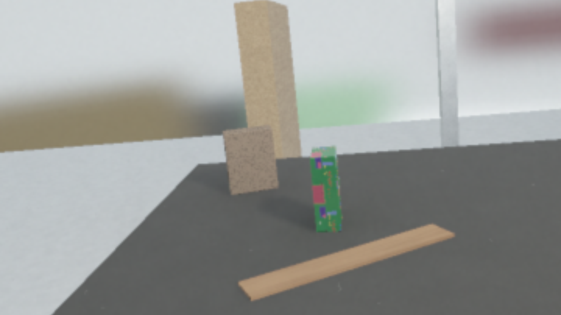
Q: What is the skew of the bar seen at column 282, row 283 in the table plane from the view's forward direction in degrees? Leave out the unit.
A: 66
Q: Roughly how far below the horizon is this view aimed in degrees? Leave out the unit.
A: 14
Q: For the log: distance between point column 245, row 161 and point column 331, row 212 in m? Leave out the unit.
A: 0.197
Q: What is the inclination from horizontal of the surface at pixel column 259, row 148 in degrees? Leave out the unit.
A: 90
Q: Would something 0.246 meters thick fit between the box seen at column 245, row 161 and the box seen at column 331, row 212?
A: No.
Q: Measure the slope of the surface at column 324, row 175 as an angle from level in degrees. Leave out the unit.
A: 90
